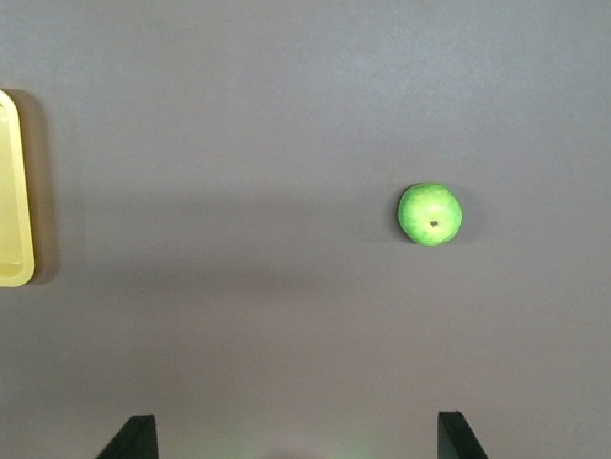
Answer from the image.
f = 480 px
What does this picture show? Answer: It shows a grey surface seen from above with a round green fruit that looks like an apple, part of a yellow tray at the left edge, and two dark gripper tips at the bottom.
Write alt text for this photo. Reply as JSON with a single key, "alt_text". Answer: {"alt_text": "A round green fruit on a plain grey surface, with part of a yellow tray at the left edge and two dark gripper tips at the bottom."}
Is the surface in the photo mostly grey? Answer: Yes, the surface is mostly grey.
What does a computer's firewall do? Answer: Blocks unwanted network traffic
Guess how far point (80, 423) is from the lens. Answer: 74.5 centimetres
